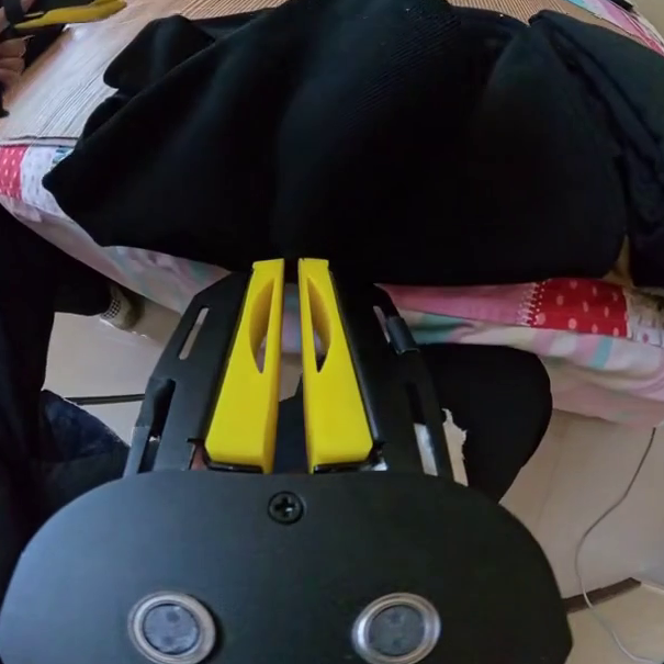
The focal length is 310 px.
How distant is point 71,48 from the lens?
12.65 inches

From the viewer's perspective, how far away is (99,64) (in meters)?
0.303

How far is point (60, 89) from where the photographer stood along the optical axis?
0.287m

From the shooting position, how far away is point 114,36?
12.81 inches

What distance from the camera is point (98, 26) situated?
0.342 m

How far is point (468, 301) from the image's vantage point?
25.8 centimetres
